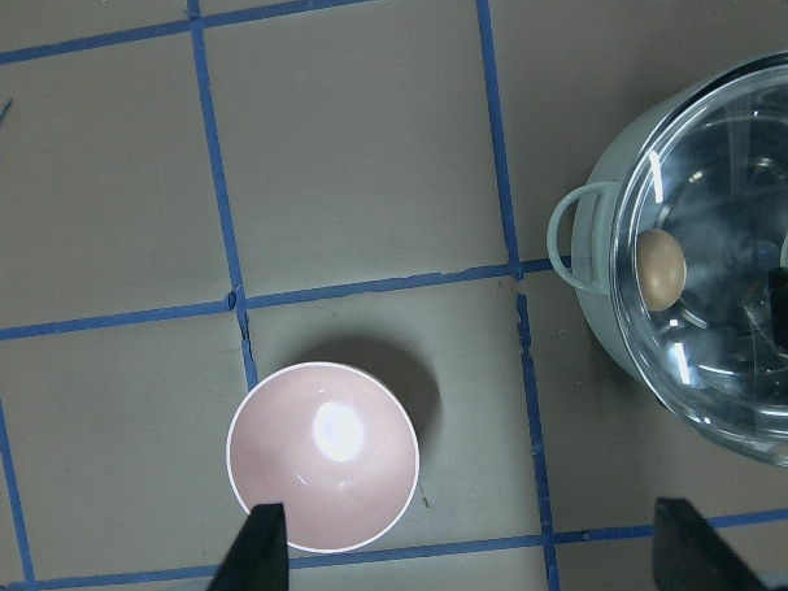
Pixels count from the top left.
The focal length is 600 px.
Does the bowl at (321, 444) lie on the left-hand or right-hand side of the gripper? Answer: From what I can see, left.
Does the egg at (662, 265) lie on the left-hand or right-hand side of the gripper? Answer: From what I can see, right.
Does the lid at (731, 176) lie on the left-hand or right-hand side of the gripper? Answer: From what I can see, right.
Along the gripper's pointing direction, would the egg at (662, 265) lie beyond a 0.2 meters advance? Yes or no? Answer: yes
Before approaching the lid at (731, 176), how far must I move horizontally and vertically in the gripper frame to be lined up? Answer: Move the gripper 22.0 centimeters right and 11.8 centimeters up.
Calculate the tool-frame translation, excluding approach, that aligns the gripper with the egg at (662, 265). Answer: In the gripper's own frame, pointing the fingers straight at the egg at (662, 265) calls for a shift of 15.6 centimeters right and 5.2 centimeters up.
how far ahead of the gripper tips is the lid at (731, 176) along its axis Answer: Close to 30.9 centimeters.
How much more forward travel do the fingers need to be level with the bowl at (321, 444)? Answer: Approx. 35.2 centimeters.
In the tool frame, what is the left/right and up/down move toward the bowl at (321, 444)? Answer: You'd move 10.0 centimeters left and 10.8 centimeters down.
